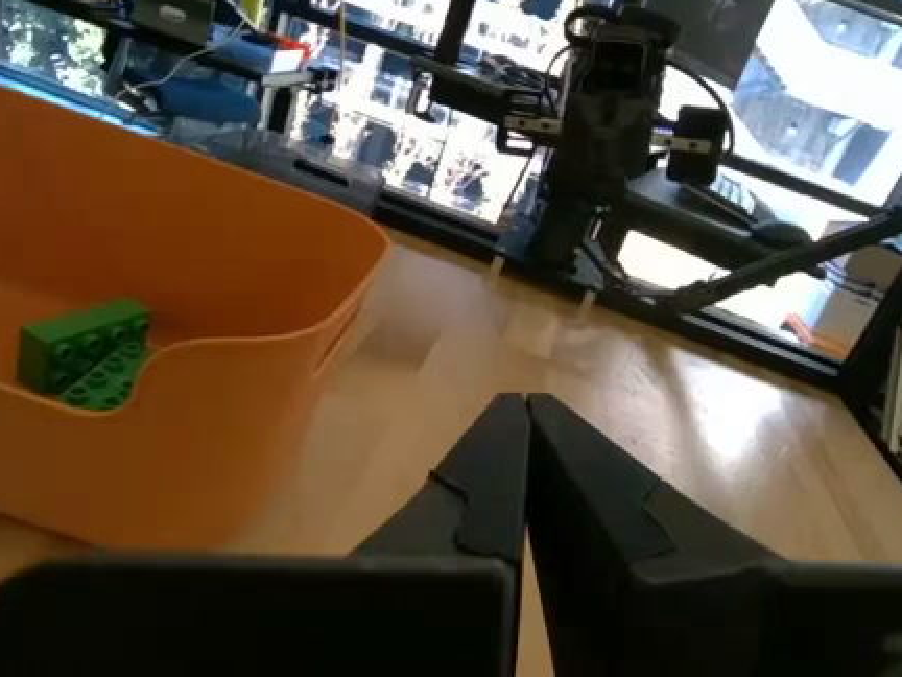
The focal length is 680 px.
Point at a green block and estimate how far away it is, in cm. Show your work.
Position in the image: (69, 341)
Edge pixels: (74, 312), (89, 368)
Span in the image = sqrt((89 - 74)^2 + (368 - 312)^2) = 58 px
Actual span: about 3.0 cm
Depth = focal length * actual span / span in the image = 680 * 3.0 / 58 = 35.2 cm
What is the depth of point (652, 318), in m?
0.76
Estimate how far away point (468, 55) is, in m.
1.26
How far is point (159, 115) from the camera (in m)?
2.95
